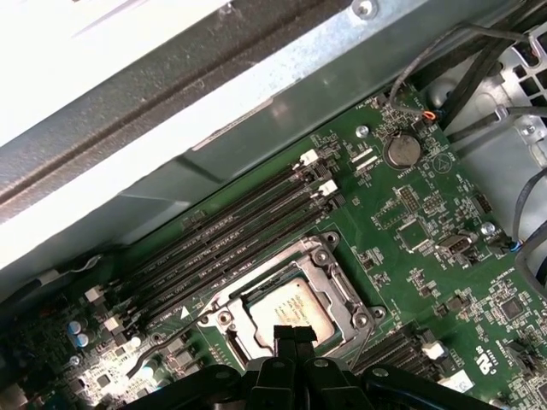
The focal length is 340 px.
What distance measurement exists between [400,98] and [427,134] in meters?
0.03

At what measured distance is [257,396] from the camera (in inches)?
3.58

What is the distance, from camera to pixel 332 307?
20.4 centimetres

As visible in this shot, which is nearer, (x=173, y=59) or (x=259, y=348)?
(x=173, y=59)

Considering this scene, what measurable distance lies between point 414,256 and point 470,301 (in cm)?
4.6

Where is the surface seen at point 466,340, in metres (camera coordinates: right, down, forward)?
(0.123, 0.083, 0.213)

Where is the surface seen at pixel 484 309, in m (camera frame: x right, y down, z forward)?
(0.134, 0.064, 0.213)

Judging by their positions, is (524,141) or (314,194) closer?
(314,194)

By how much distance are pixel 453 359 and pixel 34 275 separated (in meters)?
0.24

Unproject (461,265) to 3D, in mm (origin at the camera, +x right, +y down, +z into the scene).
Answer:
(119, 35, 213)

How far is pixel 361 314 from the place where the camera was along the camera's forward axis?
0.672 feet

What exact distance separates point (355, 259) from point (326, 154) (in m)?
0.07

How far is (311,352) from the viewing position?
0.13 metres

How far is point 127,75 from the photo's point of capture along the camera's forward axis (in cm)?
6.0

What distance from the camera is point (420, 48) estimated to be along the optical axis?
0.572ft

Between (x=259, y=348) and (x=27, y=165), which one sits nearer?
(x=27, y=165)

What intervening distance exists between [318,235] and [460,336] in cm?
11.2

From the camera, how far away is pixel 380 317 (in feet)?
0.69

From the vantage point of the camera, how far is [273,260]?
209 millimetres

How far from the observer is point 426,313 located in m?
0.21

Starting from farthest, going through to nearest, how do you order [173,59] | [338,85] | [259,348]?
[259,348] > [338,85] > [173,59]

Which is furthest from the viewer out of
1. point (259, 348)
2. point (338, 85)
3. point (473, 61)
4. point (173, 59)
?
point (473, 61)

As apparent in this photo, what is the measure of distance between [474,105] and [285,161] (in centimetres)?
13.9
